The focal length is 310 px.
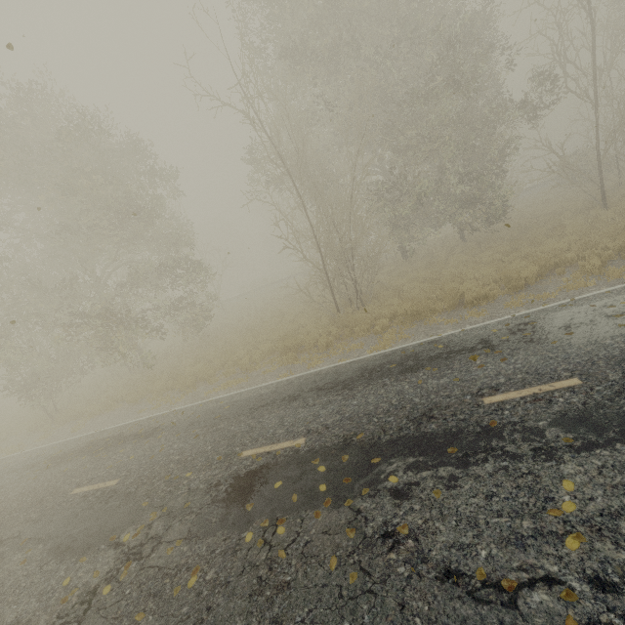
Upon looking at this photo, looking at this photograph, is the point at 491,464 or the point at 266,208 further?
the point at 266,208

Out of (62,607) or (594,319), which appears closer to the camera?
(62,607)

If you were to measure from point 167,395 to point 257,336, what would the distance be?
4.98 metres

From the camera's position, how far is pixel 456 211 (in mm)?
18266

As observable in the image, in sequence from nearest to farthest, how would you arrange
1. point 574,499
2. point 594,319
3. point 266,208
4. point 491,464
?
point 574,499 < point 491,464 < point 594,319 < point 266,208

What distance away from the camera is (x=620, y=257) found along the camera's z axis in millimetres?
9930

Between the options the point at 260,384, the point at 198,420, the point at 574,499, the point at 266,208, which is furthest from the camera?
the point at 266,208

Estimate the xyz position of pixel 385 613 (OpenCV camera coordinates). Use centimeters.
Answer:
(75, 312, 324)

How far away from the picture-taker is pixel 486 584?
315 cm

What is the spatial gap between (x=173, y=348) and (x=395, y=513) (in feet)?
72.8

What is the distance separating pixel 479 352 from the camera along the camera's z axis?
23.7ft

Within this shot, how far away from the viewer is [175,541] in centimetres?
516

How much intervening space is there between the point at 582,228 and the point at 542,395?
41.1ft

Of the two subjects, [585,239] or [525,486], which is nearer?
[525,486]

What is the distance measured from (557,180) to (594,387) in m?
34.1

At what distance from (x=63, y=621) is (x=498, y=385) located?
25.8 ft

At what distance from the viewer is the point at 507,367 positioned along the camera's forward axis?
6242mm

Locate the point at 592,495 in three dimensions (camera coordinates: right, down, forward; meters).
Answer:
(3.16, 2.07, 3.53)

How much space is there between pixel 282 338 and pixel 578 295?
10.1 metres

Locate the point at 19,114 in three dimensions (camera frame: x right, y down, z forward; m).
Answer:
(-14.09, -9.49, 15.00)

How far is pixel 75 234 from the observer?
14.4 meters

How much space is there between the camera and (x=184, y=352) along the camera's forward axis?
19.7m

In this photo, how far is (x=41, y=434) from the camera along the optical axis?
1534cm
